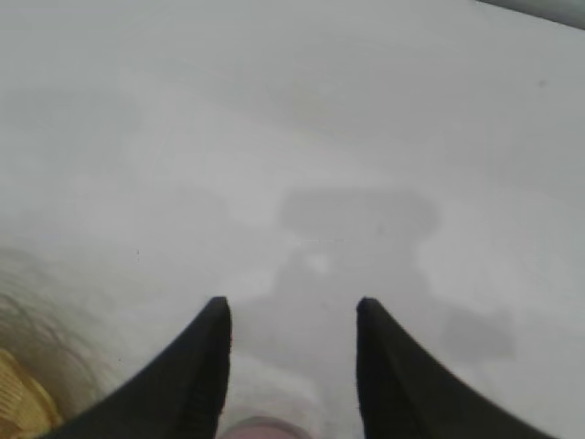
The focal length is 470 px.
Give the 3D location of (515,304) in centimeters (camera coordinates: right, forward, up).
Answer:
(12.1, 26.1, -5.2)

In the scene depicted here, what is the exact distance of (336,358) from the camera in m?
0.269

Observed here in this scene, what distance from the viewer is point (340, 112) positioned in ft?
0.945

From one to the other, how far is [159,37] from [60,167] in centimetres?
10.7

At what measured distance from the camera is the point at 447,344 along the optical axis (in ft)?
0.861

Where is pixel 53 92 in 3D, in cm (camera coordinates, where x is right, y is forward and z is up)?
(-16.1, 31.6, 7.8)

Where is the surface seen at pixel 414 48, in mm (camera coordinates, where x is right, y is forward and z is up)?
(73, 290, 99)

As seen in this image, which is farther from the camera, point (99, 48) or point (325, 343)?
point (99, 48)

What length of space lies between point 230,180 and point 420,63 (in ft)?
0.447

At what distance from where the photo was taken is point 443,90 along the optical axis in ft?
0.927

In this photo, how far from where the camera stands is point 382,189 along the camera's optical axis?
10.96 inches

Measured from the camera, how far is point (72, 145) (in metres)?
0.308

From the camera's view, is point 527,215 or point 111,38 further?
point 111,38

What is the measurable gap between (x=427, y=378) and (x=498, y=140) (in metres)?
0.223

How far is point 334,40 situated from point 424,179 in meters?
0.104

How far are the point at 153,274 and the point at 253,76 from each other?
139 millimetres

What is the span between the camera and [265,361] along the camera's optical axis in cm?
27.4

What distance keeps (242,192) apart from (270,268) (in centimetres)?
5.0

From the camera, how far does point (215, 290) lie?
0.928ft

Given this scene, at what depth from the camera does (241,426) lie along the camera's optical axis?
10.67 inches
